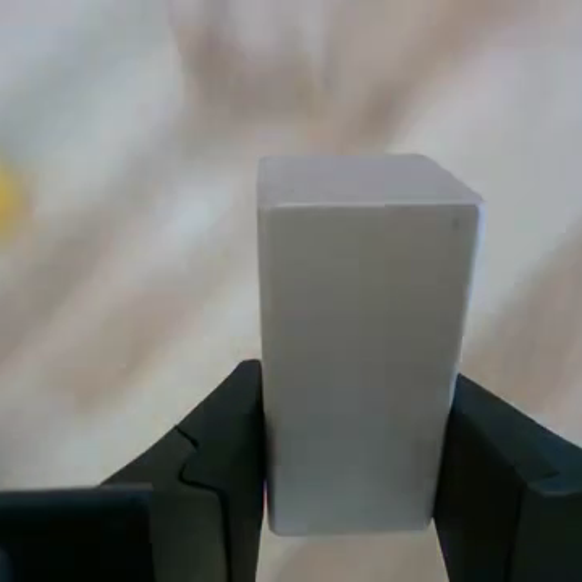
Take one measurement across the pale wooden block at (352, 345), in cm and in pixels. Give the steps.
True span ≈ 2.9 cm
Edge pixels: (262, 345), (459, 345)
Apparent span = 459 - 262 = 197 px
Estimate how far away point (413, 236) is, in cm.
7.0
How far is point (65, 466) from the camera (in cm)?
22.3
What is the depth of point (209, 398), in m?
0.087
